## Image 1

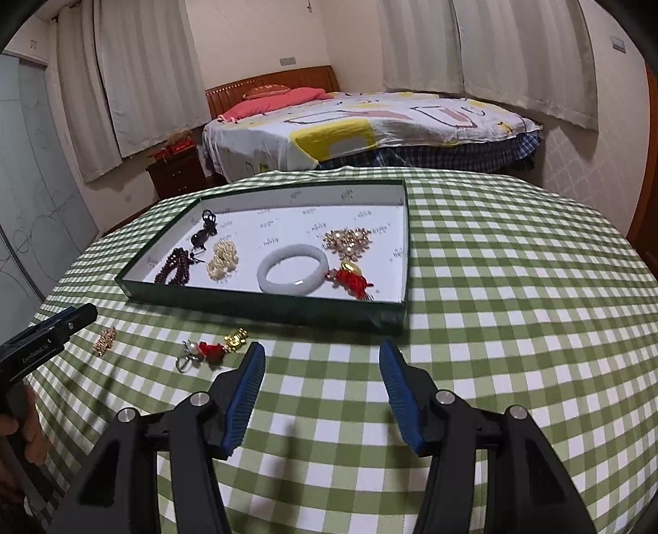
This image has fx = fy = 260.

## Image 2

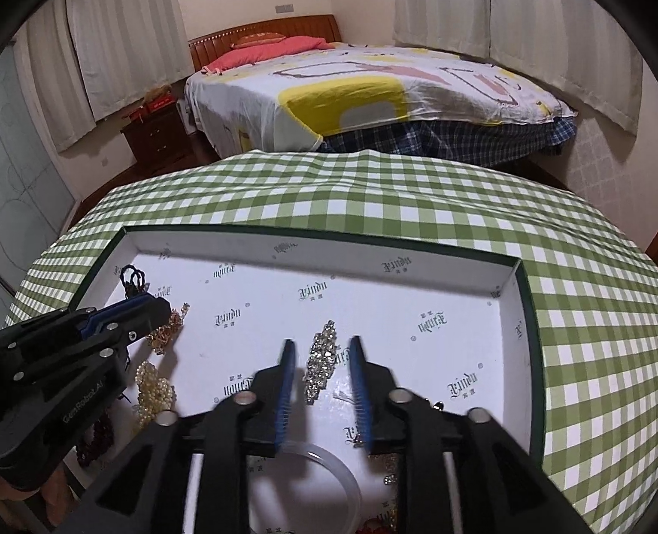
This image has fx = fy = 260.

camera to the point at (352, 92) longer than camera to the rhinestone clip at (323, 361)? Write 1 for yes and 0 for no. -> 1
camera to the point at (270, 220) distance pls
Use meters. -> The camera is 0.214 m from the point at (270, 220).
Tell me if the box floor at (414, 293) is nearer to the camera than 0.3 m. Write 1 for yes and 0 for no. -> 1
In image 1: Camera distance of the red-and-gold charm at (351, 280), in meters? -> 0.218 m from the camera.
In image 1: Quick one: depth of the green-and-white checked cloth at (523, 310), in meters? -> Its depth is about 0.177 m.
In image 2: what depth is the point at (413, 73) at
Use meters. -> Looks like 0.428 m.
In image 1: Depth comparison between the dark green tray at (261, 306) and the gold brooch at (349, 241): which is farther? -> The gold brooch, I'd say.
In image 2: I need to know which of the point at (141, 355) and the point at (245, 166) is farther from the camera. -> Looks like the point at (245, 166).
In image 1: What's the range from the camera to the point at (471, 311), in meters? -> That's 0.187 m.
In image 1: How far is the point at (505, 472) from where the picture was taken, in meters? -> The depth is 0.044 m.
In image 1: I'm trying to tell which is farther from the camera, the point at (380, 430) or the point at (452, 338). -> That's the point at (452, 338).
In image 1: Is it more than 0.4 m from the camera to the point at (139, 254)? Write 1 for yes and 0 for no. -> 0
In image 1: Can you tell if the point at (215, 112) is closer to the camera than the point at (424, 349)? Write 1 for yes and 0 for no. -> 0
